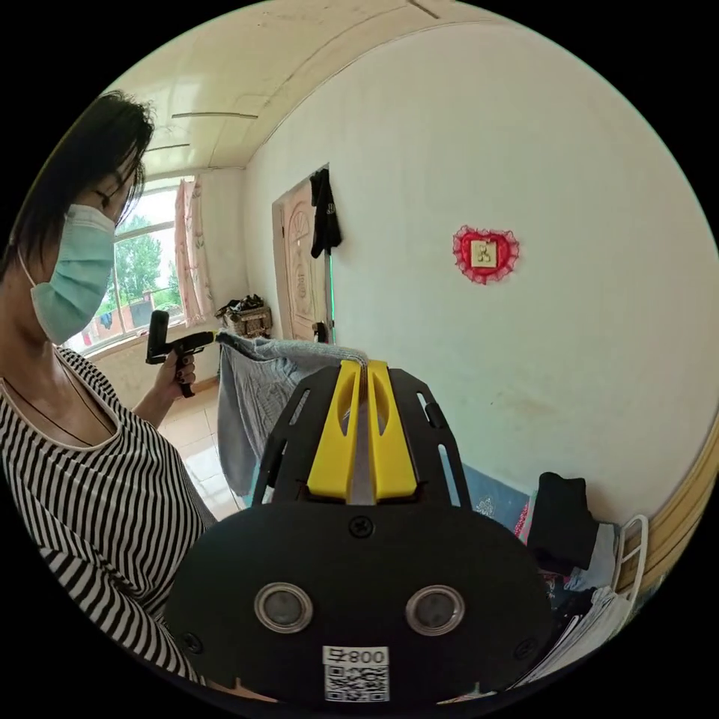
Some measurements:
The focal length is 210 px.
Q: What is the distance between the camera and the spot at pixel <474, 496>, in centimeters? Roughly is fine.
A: That's 109 cm.
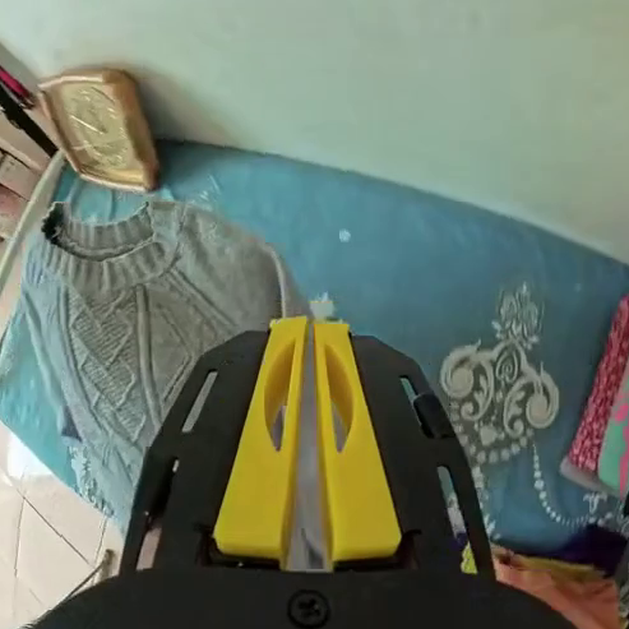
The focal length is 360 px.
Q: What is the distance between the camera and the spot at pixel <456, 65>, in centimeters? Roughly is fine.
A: That's 55 cm.
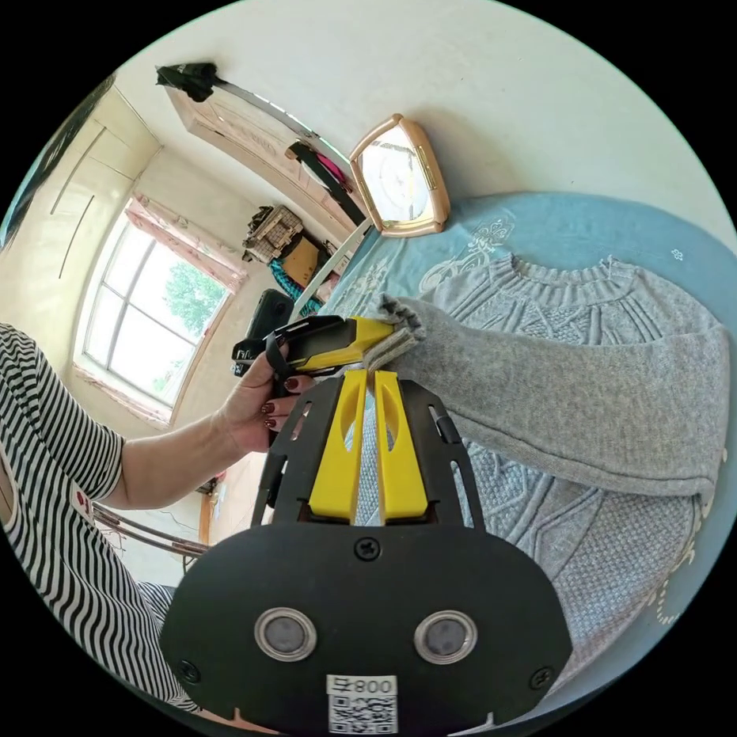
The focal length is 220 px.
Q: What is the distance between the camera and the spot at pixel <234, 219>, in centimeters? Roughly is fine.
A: That's 264 cm.
